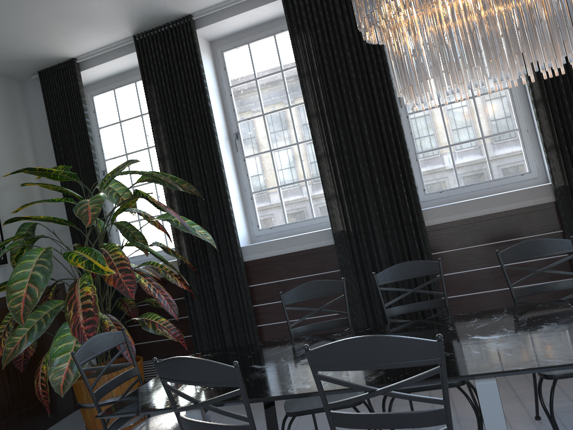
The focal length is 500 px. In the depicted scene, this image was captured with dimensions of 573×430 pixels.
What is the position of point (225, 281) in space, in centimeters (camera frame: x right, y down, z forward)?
(-53, 75, 430)

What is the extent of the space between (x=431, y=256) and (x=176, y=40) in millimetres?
2858

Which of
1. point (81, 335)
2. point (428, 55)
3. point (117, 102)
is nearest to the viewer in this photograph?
point (428, 55)

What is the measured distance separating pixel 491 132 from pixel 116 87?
12.0ft

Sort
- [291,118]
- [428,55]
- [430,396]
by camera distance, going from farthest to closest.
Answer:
[291,118] → [430,396] → [428,55]

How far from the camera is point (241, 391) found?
1.56m

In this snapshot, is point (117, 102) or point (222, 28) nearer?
point (222, 28)

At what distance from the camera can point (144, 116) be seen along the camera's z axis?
5046mm

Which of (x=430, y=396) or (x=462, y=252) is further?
(x=462, y=252)

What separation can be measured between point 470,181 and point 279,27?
2.18 meters

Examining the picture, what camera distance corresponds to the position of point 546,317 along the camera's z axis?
2.12m

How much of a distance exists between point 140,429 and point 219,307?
5.95 ft

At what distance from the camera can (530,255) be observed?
2.73m

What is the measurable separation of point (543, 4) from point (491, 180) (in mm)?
2122

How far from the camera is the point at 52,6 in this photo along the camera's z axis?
12.4ft

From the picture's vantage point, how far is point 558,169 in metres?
3.52

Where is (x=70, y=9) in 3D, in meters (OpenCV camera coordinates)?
(-1.68, -1.45, 3.87)

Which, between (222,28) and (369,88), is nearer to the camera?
(369,88)

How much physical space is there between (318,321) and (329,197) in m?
1.04

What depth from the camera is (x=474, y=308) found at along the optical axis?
3.75 metres

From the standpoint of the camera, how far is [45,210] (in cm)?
499

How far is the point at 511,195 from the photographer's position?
366cm

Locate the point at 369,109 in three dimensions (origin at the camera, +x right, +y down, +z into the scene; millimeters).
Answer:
(661, -681, 3942)
